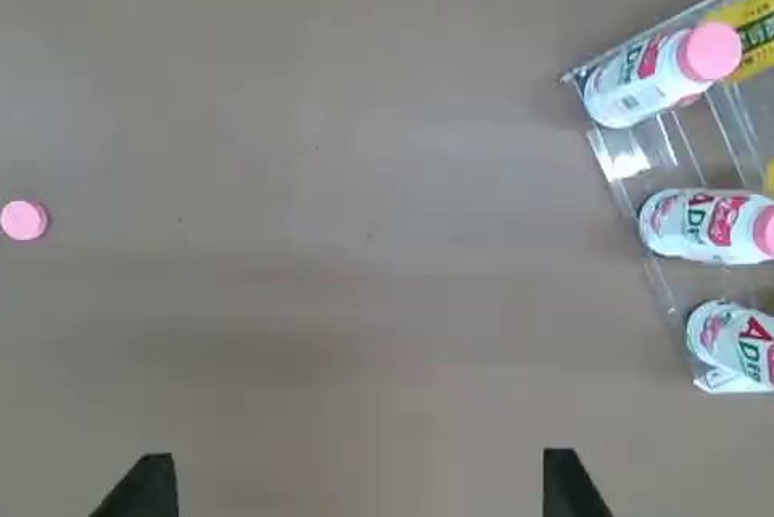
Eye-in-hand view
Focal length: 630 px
If the end effector should aim straight at the bottle at (660, 71), what in-plane move is needed in metres? Digits only. Use signs: + is right and up. Answer: (+0.20, +0.14)
The round pink cap at (710, 49) is on the left or the right of the end effector? Answer: right
Along the gripper's forward direction, how far do the fingertips have left to the round pink cap at (710, 49) in metres? Digits only. Answer: 0.29
The bottle at (660, 71): still ahead of the fingertips after they advance 0.56 m in the direction they face? Return a boolean. Answer: False
